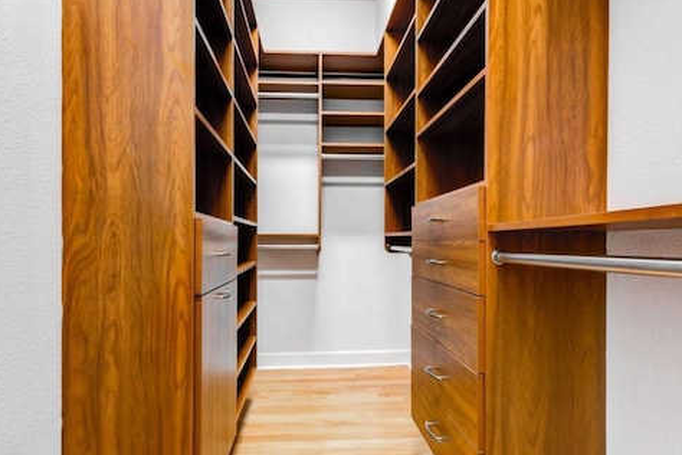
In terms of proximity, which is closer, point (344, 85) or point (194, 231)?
point (194, 231)

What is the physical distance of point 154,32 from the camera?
3.79 feet

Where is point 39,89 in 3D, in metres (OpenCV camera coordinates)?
(-0.68, -0.31, 1.02)

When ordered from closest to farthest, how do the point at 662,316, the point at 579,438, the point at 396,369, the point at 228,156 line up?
the point at 662,316
the point at 579,438
the point at 228,156
the point at 396,369

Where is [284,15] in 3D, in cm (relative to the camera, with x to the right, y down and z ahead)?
(-40, -150, 319)

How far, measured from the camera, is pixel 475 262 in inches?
45.1

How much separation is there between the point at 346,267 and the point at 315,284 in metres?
0.24

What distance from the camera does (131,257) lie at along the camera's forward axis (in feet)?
3.68

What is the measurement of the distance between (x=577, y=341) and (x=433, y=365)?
1.65 feet

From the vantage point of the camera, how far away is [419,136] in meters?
2.03

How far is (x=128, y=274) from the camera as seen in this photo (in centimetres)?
112

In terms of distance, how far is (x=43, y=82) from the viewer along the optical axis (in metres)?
1.04

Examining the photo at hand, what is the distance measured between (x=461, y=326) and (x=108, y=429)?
957 mm

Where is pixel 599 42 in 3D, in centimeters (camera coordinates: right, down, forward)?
(67, -48, 114)

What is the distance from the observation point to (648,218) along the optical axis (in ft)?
1.93

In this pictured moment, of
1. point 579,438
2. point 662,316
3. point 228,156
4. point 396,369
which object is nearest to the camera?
point 662,316

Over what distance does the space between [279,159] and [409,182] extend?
0.93 metres

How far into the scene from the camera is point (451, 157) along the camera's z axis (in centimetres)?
210

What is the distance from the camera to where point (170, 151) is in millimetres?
1151

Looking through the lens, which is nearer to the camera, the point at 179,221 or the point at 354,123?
the point at 179,221

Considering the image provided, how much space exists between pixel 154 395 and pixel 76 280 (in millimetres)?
346

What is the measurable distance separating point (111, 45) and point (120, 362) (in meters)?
0.80
